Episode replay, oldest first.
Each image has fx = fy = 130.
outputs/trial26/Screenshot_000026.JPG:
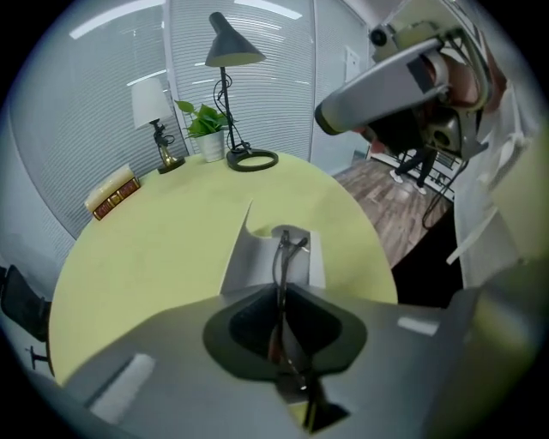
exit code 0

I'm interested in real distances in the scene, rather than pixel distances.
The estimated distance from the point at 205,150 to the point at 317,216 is 16.9 inches.
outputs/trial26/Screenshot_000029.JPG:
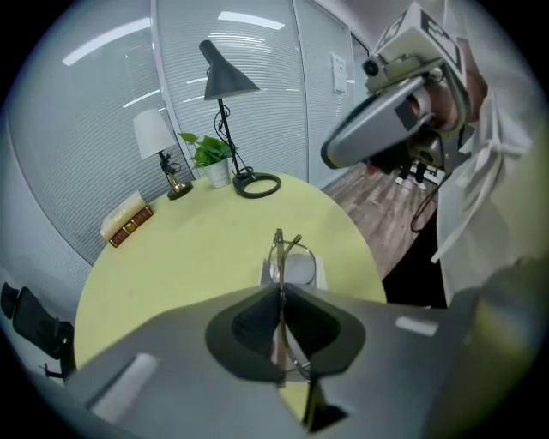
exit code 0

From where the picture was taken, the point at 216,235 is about 11.3 inches away.
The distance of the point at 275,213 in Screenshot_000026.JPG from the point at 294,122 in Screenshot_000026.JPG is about 43.0 inches.
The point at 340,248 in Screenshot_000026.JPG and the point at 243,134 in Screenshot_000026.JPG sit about 37.3 inches from each other.
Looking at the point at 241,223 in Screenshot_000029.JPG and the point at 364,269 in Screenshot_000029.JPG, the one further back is the point at 241,223 in Screenshot_000029.JPG.
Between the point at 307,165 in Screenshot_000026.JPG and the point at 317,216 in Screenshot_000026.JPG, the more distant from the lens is the point at 307,165 in Screenshot_000026.JPG.
